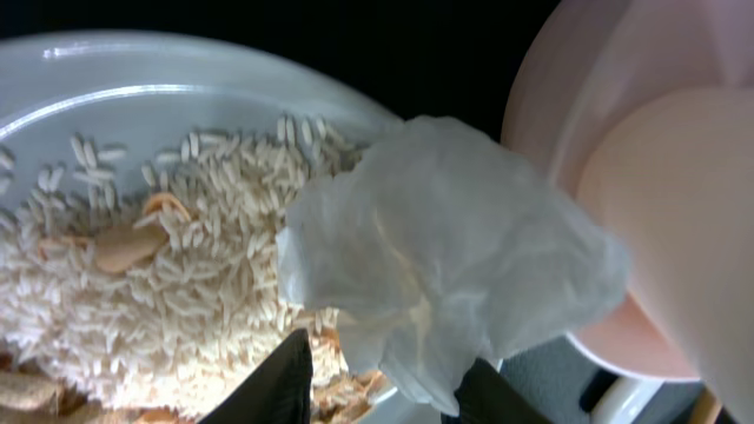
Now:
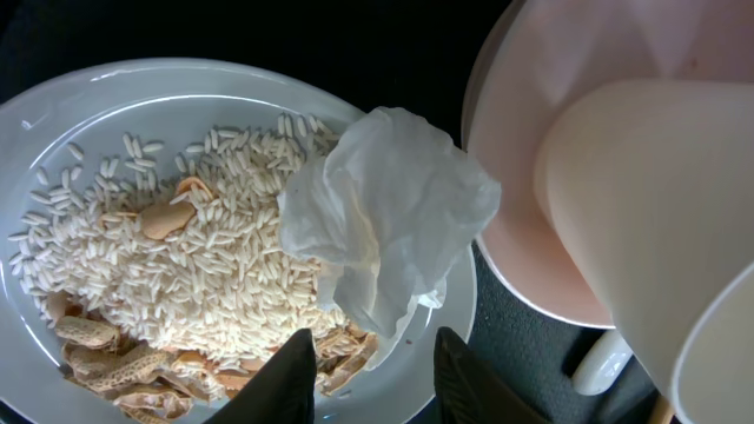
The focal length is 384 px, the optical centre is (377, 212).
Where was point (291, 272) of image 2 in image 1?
[289, 311]
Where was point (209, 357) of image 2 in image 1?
[181, 414]
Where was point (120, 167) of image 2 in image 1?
[67, 179]
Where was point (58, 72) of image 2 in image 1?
out of view
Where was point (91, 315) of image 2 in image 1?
[24, 367]
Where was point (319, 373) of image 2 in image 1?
[315, 423]
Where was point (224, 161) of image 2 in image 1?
[206, 173]
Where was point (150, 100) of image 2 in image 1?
[108, 92]
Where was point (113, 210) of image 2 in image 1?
[56, 233]
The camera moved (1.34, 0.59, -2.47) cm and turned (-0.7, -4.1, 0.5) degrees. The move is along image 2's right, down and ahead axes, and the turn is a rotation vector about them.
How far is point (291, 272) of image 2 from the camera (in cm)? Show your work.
In image 1: (289, 311)
Lens distortion: small
Corrected for the turn = (289, 311) rotated by (0.7, 4.1, -0.5) degrees = (319, 305)
Parallax in y = 305 − 272 = 33 px
Pixels from centre = 305 − 212 = 93 px
Depth = (focal length × move down − pixels from centre × move ahead) ÷ parallax = (384 × 0.59 − 93 × (-2.47)) ÷ 33 = (226.56 − (-229.71)) ÷ 33 = 456.27 ÷ 33 = 13.8 cm
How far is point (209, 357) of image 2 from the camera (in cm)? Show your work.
In image 1: (181, 414)
Lens distortion: small
Corrected for the turn = (181, 414) rotated by (0.7, 4.1, -0.5) degrees = (217, 403)
Parallax in y = 403 − 357 = 46 px
Pixels from centre = 403 − 212 = 191 px
Depth = (focal length × move down − pixels from centre × move ahead) ÷ parallax = (384 × 0.59 − 191 × (-2.47)) ÷ 46 = (226.56 − (-471.77)) ÷ 46 = 698.33 ÷ 46 = 15.2 cm
